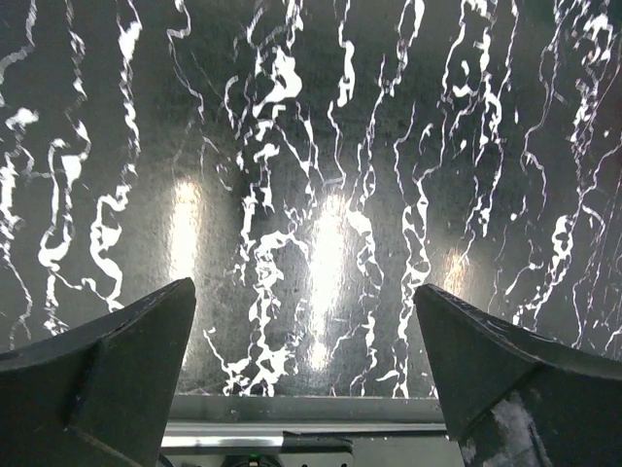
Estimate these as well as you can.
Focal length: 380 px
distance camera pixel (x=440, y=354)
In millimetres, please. about 118 millimetres
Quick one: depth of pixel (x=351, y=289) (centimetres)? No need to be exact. about 36 centimetres
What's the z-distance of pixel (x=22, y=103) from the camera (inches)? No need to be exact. about 11 inches
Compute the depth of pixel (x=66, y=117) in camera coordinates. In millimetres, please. about 296 millimetres
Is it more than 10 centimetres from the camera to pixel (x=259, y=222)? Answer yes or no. yes
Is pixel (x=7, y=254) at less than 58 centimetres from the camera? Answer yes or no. yes
